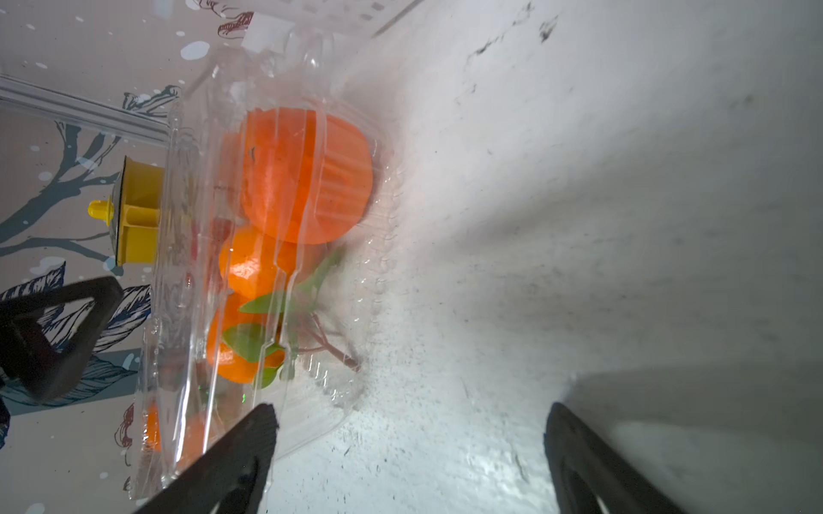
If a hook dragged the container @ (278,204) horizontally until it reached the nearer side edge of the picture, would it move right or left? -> Left
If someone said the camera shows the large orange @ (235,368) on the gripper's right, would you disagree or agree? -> Disagree
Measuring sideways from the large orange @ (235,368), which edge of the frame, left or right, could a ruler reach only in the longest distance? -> Right
